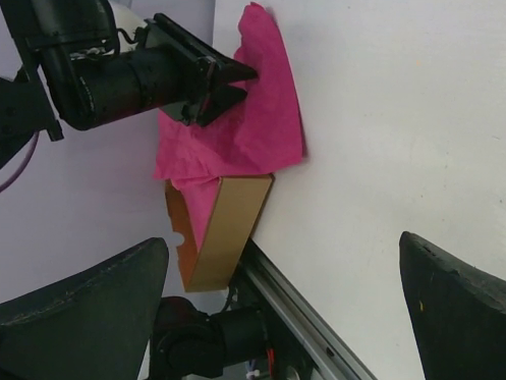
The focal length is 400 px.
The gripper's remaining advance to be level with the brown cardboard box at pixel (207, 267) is 17.3 centimetres.
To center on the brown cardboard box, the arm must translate left.
